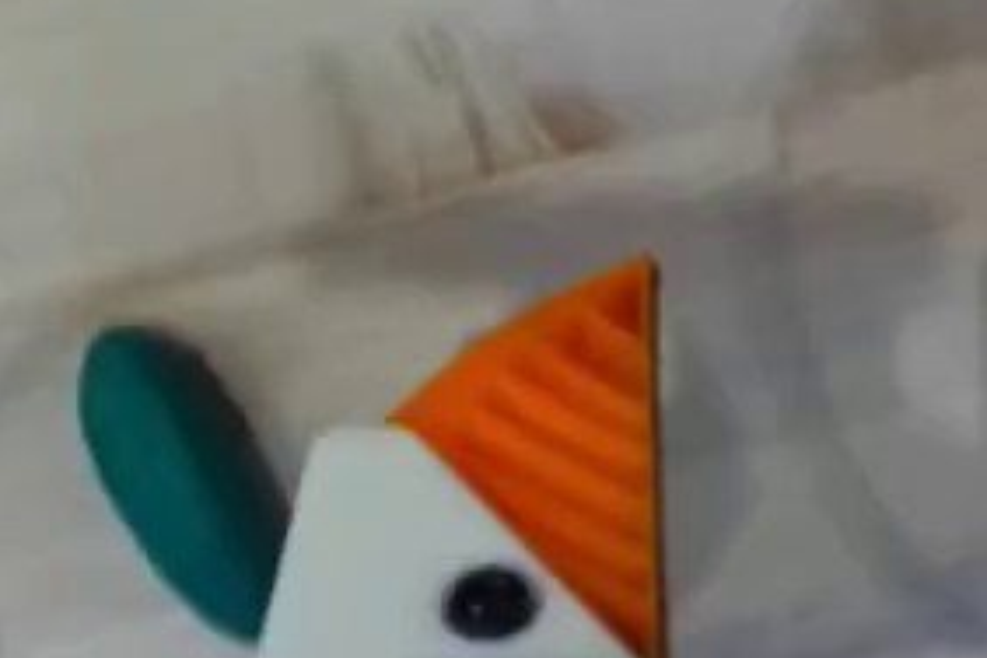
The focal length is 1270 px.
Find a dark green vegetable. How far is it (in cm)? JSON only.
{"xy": [183, 477], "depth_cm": 32.2}
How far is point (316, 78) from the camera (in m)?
0.359
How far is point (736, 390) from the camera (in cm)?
35.4
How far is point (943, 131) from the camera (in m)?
0.369
